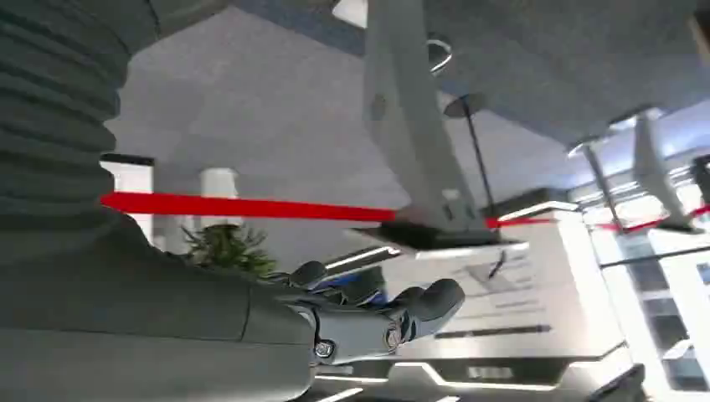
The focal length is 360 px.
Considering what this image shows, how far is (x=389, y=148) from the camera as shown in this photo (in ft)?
4.002

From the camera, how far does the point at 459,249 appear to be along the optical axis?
0.925m

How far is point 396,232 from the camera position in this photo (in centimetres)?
104.7

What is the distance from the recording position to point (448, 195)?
1071mm

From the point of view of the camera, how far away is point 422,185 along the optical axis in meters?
1.065

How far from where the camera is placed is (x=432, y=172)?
1.087 meters

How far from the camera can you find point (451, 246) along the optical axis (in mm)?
931

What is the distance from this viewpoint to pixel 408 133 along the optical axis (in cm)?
111.6
